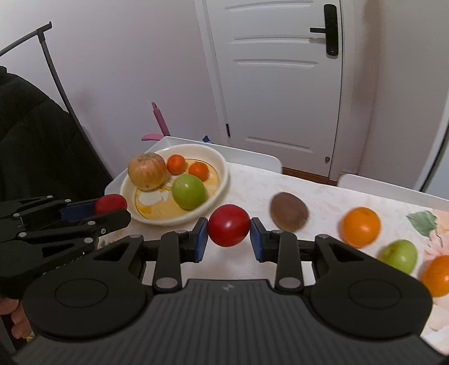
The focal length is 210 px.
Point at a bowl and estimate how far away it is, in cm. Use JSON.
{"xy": [204, 154], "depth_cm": 41.7}
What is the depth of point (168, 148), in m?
0.433
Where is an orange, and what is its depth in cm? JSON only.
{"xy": [361, 226], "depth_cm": 22.1}
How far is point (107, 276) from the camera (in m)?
0.054
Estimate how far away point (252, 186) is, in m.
0.361
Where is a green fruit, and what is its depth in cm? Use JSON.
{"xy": [189, 193], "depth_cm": 30.8}
